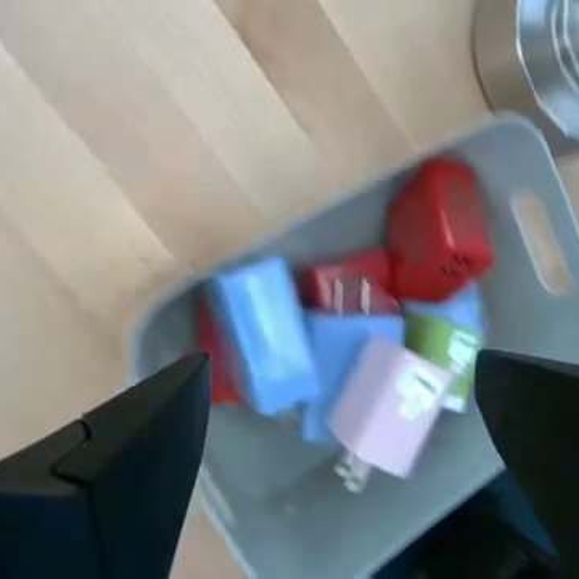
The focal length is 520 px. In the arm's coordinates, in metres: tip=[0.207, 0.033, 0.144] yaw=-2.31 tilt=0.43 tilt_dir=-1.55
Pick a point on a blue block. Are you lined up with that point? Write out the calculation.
Blue block: at (250, 291)
Where the gripper would land: (248, 317)
Offset right in the image ≈ 0.000 m
Offset up in the image ≈ 0.010 m
Image right, in the arm's axes = (cos(yaw), sin(yaw)) = (cos(-2.31), sin(-2.31)) = (-0.674, -0.739)
Image up, in the arm's axes = (-sin(yaw), cos(yaw)) = (0.739, -0.674)
Move = offset right × image right + offset up × image up = 0.000 × (-0.674, -0.739) + 0.010 × (0.739, -0.674) = (0.007, -0.007) m
Target = tip + move = (0.207, 0.033) + (0.007, -0.007) = (0.214, 0.026) m
Distance to move = √(0.007² + (-0.007)²) = 0.010 m
Lined up (within 0.02 m)? 0.010 < 0.02, so yes
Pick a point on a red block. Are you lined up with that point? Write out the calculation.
Red block: at (439, 246)
Where the gripper would land: (248, 317)
Offset right in the image ≈ 0.089 m
Offset up in the image ≈ 0.027 m
Image right, in the arm's axes = (cos(yaw), sin(yaw)) = (cos(-2.31), sin(-2.31)) = (-0.674, -0.739)
Image up, in the arm's axes = (-sin(yaw), cos(yaw)) = (0.739, -0.674)
Move = offset right × image right + offset up × image up = 0.089 × (-0.674, -0.739) + 0.027 × (0.739, -0.674) = (-0.040, -0.084) m
Target = tip + move = (0.207, 0.033) + (-0.040, -0.084) = (0.167, -0.051) m
Distance to move = √((-0.040)² + (-0.084)²) = 0.093 m
Lined up (within 0.02 m)? 0.093 ≥ 0.02, so no
